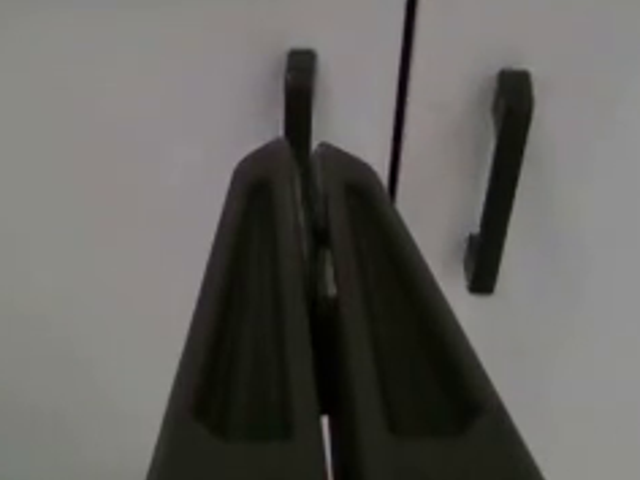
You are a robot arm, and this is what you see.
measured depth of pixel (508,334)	453mm
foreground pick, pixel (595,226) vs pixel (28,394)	Pixel (595,226)
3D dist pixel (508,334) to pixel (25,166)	248mm
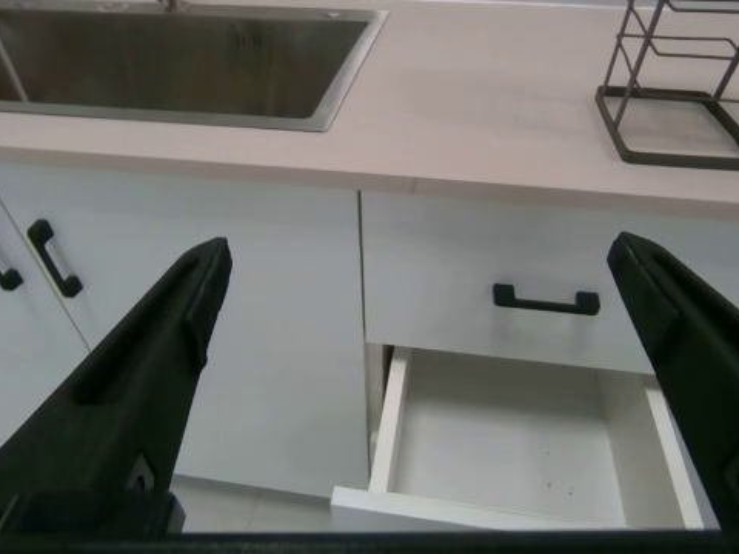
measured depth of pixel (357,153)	449mm
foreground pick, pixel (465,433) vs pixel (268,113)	Pixel (465,433)
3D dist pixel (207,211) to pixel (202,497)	664mm
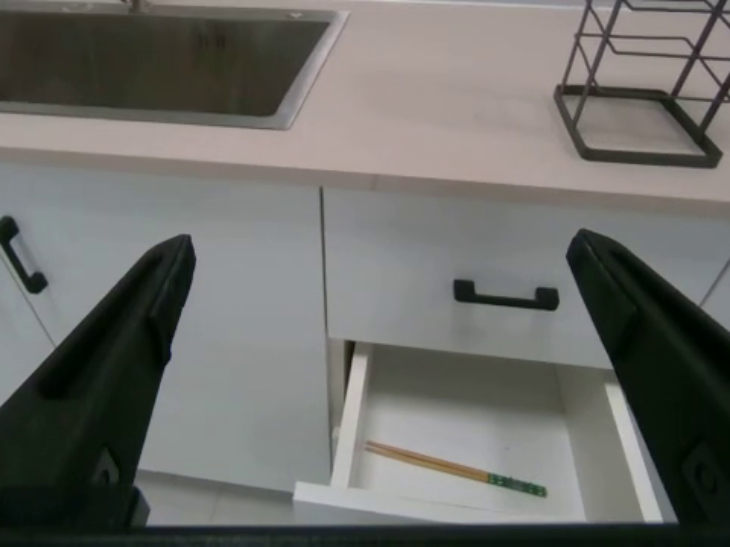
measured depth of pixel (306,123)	488mm
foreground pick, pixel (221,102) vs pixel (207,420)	Pixel (207,420)
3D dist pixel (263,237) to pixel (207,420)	372mm
